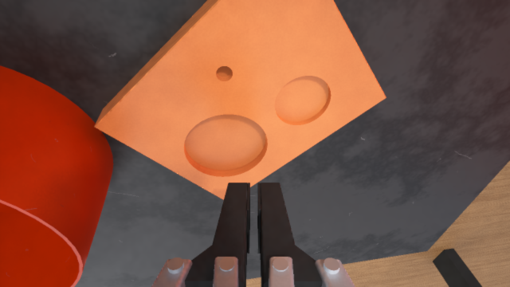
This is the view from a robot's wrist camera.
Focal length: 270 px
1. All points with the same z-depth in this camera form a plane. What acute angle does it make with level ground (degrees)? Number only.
42
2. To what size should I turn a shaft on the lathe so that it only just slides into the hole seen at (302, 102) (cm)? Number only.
3
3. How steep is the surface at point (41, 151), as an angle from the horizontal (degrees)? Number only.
89
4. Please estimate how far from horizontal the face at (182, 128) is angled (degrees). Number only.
0
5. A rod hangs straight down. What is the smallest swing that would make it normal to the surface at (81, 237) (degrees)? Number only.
90
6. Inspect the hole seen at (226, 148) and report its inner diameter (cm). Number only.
5
